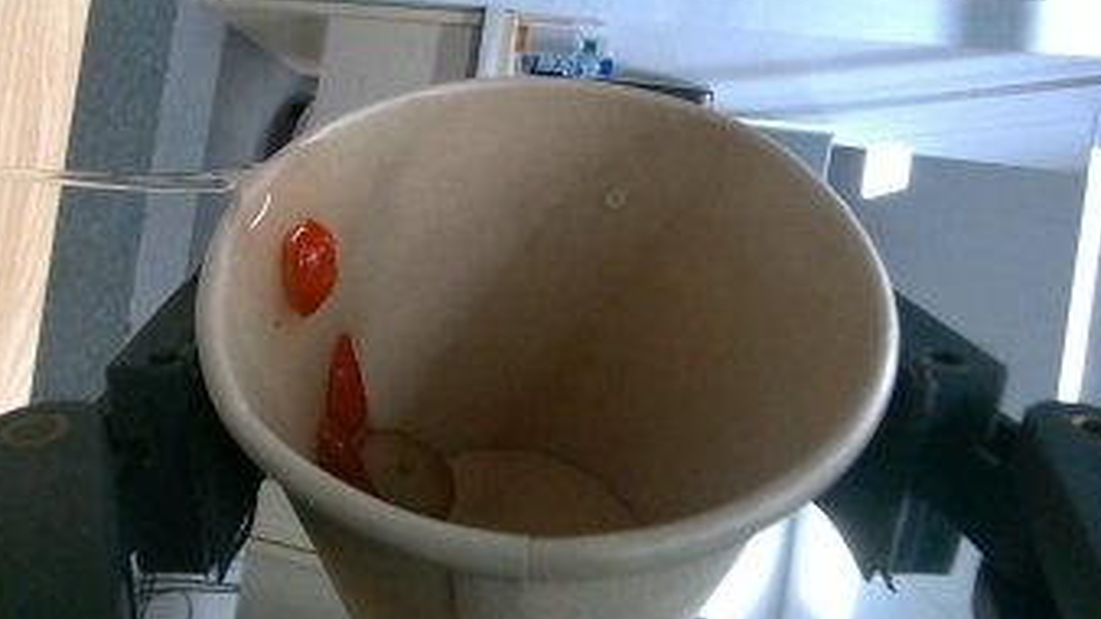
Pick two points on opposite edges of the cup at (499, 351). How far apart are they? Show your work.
True size ≈ 6.6 cm
Endpoints: (203, 351), (894, 351)
Size in the image = 894 - 203 = 691 px
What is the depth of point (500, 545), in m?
0.052
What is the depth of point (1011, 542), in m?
0.063
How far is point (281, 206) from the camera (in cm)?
8.9
